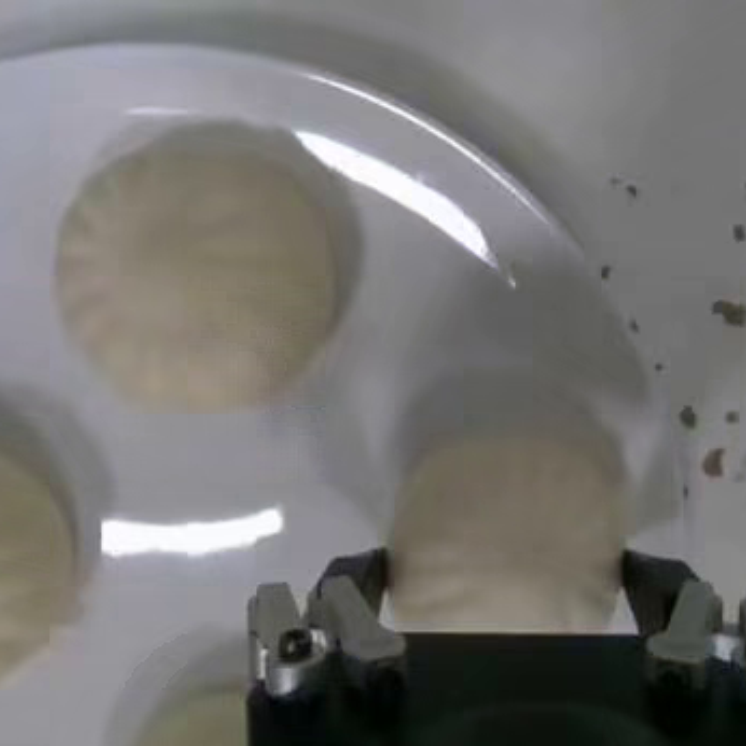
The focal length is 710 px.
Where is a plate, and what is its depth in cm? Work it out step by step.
Position in the image: (421, 208)
Opposite edges: (229, 52), (229, 680)
Apparent span = 680 - 52 = 628 px
True span: about 20.3 cm
Depth = focal length * true span / apparent span = 710 * 20.3 / 628 = 23.0 cm
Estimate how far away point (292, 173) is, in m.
0.224
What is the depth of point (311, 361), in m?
0.233
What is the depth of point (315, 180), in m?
0.227
